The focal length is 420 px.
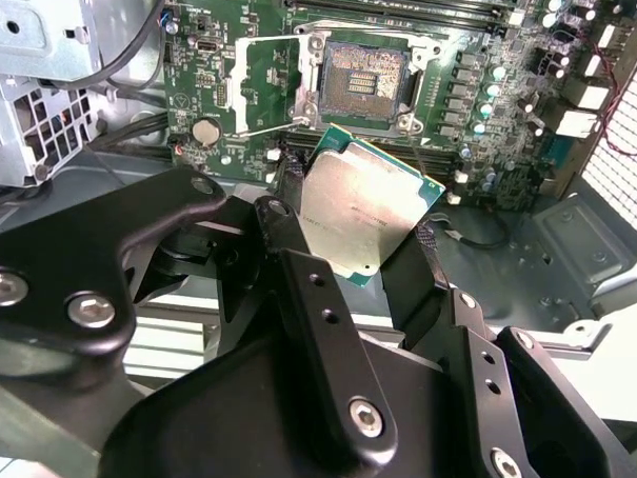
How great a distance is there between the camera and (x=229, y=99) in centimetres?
31.0

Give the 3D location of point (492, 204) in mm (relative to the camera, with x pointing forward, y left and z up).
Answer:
(348, -146, 29)

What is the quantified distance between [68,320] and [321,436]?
0.041 m

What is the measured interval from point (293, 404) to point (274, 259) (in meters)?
0.036

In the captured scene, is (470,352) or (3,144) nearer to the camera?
(470,352)

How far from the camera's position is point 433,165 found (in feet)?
1.092

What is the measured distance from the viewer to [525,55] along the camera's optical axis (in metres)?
0.283

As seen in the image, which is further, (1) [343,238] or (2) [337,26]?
(2) [337,26]

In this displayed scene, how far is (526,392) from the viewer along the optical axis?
0.328ft

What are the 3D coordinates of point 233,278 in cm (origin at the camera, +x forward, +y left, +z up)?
(11.4, 2.3, -1.1)

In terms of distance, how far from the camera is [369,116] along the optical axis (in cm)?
31.0

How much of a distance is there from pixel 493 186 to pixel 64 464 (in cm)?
34.2

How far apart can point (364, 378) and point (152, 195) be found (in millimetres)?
63

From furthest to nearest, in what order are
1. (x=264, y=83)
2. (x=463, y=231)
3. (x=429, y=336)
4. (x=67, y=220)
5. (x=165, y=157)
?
1. (x=165, y=157)
2. (x=463, y=231)
3. (x=264, y=83)
4. (x=429, y=336)
5. (x=67, y=220)

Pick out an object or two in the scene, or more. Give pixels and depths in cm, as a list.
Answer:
- cpu cover (255, 79): 30.1 cm

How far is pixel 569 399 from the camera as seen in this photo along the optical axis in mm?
93

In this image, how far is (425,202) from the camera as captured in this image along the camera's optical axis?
0.468 feet

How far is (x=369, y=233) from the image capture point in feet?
0.489
